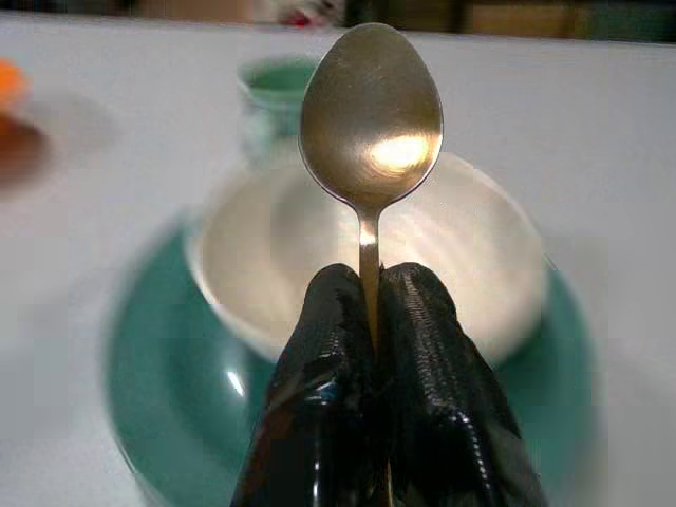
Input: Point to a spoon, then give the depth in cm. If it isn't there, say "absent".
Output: [370, 117], 12.2 centimeters
